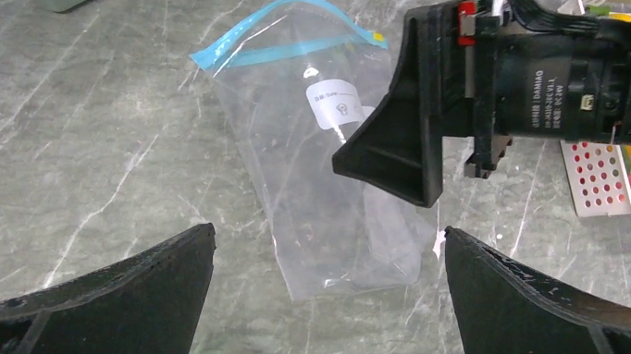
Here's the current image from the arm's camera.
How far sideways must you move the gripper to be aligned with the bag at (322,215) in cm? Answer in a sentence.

Measured left/right from the fingertips, the bag sits 2 cm to the left.

